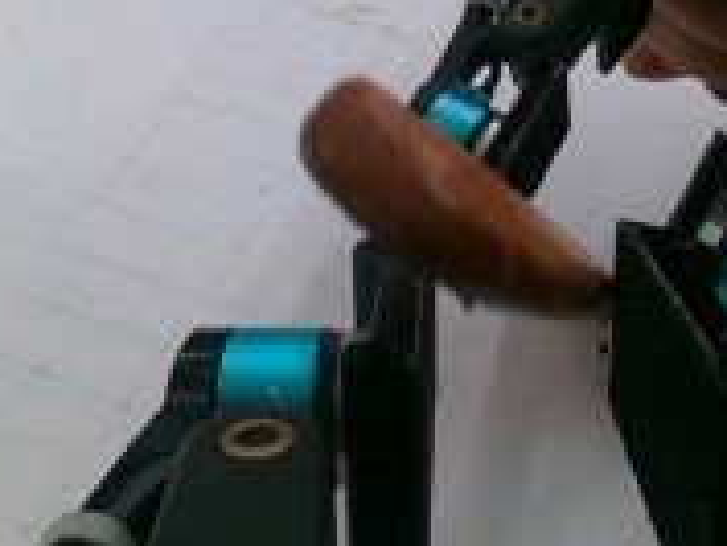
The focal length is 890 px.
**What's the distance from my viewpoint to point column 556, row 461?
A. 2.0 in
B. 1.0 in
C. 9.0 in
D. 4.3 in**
C. 9.0 in

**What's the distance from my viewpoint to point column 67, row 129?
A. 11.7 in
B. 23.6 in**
A. 11.7 in

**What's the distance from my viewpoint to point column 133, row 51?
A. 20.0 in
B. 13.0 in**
B. 13.0 in

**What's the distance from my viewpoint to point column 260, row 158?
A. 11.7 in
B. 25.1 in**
A. 11.7 in

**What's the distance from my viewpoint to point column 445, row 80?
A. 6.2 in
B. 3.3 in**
A. 6.2 in

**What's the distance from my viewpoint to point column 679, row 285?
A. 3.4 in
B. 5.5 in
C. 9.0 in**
A. 3.4 in

